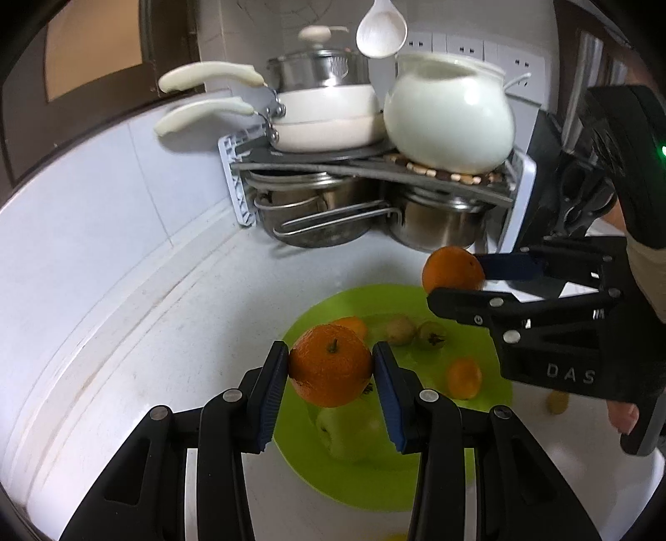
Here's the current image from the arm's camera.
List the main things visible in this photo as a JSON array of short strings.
["green plate", "oranges", "small fruits", "rack", "metal pots", "cream-coloured pans", "pale round pot", "white ladle", "wall sockets", "black grippers"]

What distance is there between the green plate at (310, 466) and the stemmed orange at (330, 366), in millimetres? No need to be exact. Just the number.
110

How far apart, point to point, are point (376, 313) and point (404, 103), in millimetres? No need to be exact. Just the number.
218

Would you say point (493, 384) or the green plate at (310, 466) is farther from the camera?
point (493, 384)

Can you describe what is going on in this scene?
Two black grippers are working over a plate of fruit on a white kitchen counter, and the nearer one holds an orange between its jaws. Behind the plate, a rack in the corner holds pots and pans on two levels. Wall sockets and a hanging white ladle can be seen above it.

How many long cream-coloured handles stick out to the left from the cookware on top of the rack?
Two handles

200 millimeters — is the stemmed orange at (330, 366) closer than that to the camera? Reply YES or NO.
YES

